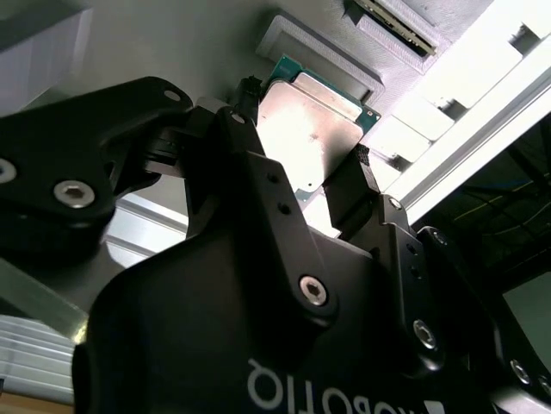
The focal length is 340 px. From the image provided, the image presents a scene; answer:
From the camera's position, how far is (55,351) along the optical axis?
0.367 m

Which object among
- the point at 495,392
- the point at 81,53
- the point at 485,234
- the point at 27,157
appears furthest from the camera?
the point at 485,234

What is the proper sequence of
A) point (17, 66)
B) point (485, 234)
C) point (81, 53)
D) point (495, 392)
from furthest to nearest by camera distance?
point (485, 234)
point (81, 53)
point (17, 66)
point (495, 392)

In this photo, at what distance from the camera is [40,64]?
0.128 metres

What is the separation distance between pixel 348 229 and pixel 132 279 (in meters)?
0.097

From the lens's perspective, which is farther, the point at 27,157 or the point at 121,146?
the point at 121,146

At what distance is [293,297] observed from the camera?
0.064m

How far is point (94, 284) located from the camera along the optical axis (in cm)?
6.4

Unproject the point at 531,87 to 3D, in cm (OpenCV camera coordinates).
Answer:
(12.9, -5.9, 16.9)

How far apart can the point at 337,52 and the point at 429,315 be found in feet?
0.369

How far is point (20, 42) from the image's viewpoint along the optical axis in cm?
11.0

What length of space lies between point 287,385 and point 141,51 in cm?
15.3

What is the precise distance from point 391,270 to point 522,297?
1262 millimetres

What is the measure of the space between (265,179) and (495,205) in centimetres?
144.0

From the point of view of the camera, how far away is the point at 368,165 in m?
0.153

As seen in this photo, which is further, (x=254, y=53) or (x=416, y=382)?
(x=254, y=53)

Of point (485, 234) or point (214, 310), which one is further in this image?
point (485, 234)

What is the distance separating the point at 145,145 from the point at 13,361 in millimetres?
430

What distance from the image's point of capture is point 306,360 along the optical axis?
0.214 feet

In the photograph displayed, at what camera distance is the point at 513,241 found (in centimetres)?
139.4

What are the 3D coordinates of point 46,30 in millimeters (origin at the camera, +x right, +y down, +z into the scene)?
(-83, -64, 123)

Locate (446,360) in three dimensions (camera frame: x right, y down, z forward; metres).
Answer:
(0.043, 0.038, 0.084)

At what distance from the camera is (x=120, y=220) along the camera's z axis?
22.5 centimetres
